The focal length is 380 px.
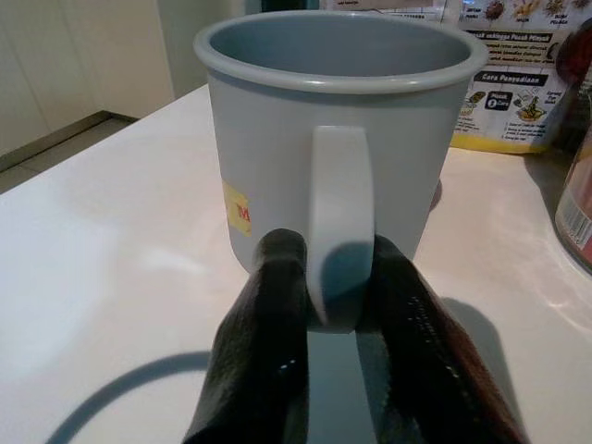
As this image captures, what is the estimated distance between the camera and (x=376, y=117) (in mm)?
95

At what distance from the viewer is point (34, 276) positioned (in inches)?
5.67

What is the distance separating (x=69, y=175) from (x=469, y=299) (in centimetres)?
20.1

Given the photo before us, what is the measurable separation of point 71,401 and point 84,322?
0.03 meters

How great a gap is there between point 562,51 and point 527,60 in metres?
0.01

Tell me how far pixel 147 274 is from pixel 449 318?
0.379 feet

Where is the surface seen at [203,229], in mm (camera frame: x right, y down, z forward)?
(-40, 6, 164)

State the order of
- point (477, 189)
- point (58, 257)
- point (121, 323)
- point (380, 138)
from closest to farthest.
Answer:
point (380, 138) < point (121, 323) < point (58, 257) < point (477, 189)

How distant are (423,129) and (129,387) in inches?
4.45

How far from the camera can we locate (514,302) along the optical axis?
0.13 meters

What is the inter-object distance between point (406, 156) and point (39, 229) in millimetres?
157

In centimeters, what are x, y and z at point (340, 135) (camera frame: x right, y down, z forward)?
(1.1, -2.0, 9.4)

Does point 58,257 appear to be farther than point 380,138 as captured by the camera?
Yes

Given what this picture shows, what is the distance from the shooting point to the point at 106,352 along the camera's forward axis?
0.388ft

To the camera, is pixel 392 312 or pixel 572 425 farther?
pixel 572 425

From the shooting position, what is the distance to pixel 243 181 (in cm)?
12.7

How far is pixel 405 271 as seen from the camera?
72 millimetres

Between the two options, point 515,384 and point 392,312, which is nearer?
point 392,312

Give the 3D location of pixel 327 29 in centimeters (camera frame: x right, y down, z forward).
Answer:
(1.4, -8.1, 16.1)

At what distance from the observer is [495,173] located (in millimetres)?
201

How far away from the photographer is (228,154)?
0.420ft

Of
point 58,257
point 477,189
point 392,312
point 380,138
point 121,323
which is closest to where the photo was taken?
point 392,312

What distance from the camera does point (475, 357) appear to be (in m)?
0.06
